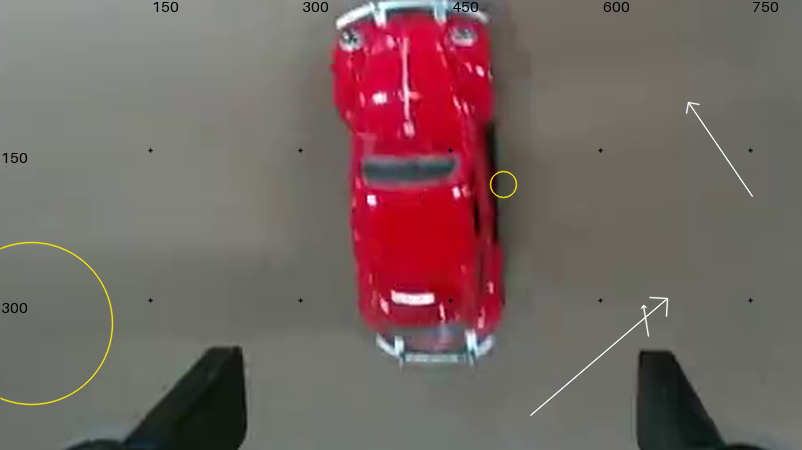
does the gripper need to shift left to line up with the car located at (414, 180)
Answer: yes
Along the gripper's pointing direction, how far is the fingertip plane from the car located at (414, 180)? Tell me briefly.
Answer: 3.0 cm from the fingertips.
